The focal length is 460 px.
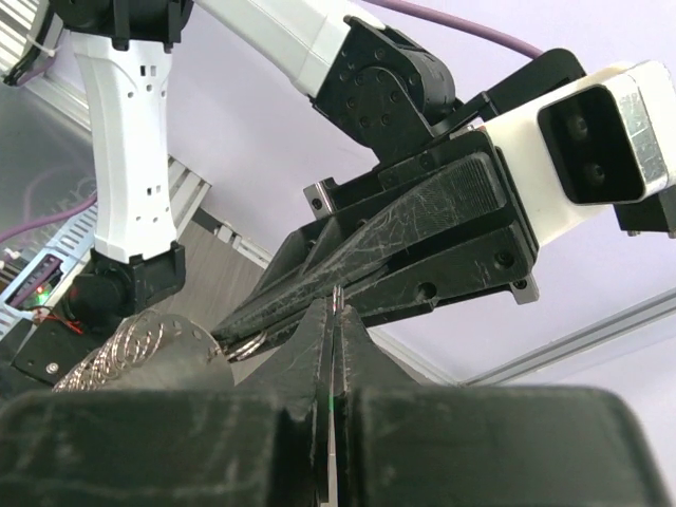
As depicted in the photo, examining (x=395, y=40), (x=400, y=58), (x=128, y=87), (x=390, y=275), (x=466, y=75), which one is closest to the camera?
(x=390, y=275)

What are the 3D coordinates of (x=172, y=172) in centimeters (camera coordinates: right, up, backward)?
(-26.6, 13.0, -74.0)

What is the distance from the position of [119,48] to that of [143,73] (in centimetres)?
2.8

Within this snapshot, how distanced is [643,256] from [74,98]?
93.2 cm

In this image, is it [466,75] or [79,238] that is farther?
[466,75]

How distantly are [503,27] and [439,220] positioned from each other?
1.618 feet

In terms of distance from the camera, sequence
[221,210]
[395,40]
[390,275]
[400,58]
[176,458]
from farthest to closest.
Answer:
[221,210] > [395,40] > [400,58] > [390,275] > [176,458]

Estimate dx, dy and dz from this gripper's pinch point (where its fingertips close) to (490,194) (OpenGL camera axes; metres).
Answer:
(0.059, 0.042, -0.021)

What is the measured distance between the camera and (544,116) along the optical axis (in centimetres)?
17.0

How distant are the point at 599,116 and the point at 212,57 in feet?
1.953

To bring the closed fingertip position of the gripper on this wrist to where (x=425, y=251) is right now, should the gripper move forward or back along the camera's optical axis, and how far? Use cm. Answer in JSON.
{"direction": "forward", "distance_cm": 3.2}

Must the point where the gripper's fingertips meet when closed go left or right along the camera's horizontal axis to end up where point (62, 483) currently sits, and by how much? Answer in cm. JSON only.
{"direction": "left", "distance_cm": 1.7}

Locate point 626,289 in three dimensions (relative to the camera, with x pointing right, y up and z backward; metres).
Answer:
(0.521, -0.066, -0.811)

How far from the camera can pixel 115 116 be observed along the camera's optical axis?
379 millimetres

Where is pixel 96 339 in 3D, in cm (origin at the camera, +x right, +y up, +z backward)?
(-27.1, -9.7, -51.3)

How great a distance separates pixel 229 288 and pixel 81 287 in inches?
9.98

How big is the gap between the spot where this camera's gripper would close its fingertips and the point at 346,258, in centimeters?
3.2

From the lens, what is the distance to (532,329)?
2.971ft

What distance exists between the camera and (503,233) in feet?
0.566

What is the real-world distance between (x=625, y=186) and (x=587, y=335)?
0.846m

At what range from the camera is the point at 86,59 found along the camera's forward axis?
36.1 cm

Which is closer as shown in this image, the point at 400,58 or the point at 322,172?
the point at 400,58

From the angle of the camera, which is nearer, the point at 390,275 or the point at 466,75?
the point at 390,275

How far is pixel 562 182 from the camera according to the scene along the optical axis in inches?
6.88

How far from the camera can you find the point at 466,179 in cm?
17.1

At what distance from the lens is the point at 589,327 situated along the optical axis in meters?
0.877

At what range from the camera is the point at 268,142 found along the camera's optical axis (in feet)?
2.335
